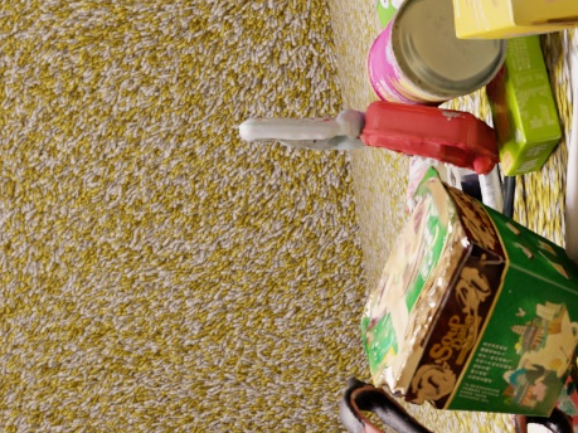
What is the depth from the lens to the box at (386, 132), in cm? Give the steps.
Opposite edges: (242, 122), (499, 158)
Physical size across the line of sight ≈ 18.2 cm
Size in the image = √((499 − 242)² + (158 − 122)²) = 260 px
Focal length ≈ 1160 px
Distance = focal length × physical size ÷ size in the image = 1160 × 18.2 ÷ 260 = 81.2 cm
